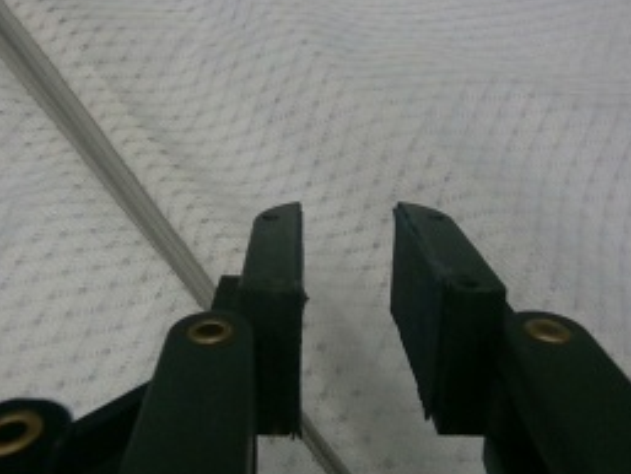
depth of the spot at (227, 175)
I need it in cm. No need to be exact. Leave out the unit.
16

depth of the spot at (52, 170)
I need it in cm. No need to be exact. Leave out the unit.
16

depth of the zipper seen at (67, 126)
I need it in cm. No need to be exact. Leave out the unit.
17

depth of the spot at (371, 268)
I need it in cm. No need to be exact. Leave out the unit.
15

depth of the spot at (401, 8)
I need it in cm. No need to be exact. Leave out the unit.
20

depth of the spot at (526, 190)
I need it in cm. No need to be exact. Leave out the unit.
16

